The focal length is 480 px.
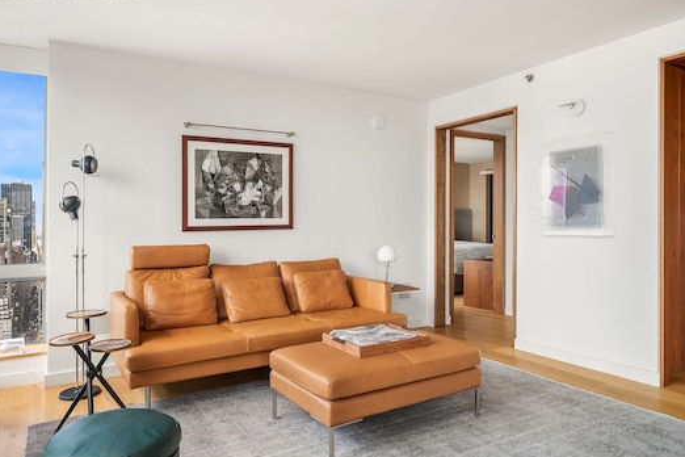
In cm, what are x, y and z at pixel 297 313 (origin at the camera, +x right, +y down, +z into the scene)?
(-42, 77, 441)

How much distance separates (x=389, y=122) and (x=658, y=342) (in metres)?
3.35

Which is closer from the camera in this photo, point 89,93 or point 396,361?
point 396,361

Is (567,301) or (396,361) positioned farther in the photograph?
(567,301)

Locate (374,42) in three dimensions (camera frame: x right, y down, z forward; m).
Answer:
(0.26, -1.52, 3.93)

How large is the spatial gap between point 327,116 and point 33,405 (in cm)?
364

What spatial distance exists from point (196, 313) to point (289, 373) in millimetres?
1274

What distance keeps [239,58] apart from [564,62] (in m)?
2.91

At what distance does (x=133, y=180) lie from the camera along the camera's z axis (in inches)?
162

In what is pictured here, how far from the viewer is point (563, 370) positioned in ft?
13.5

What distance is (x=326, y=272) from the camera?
465 centimetres

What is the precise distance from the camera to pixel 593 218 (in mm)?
4120

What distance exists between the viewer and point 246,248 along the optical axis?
468 cm

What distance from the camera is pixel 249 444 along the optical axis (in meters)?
2.73

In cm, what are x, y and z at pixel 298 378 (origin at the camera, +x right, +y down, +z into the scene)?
(-25, 85, 275)

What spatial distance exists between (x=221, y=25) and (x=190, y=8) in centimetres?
32

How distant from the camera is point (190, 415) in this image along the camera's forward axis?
315cm

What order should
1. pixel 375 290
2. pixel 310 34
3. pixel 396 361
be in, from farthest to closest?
pixel 375 290 → pixel 310 34 → pixel 396 361

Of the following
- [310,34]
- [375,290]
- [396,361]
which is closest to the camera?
[396,361]

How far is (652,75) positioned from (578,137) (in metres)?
0.71

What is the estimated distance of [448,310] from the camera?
604 cm

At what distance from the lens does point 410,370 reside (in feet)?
9.15

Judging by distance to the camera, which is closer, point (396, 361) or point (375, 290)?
point (396, 361)
